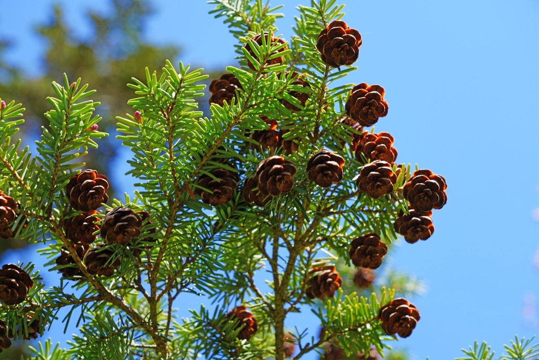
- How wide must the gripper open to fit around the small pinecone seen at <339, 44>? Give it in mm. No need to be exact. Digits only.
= 18
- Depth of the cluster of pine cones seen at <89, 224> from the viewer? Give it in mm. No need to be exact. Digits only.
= 324
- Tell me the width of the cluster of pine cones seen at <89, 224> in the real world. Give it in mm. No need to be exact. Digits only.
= 37
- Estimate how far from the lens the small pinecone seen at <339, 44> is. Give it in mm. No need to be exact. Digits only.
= 323
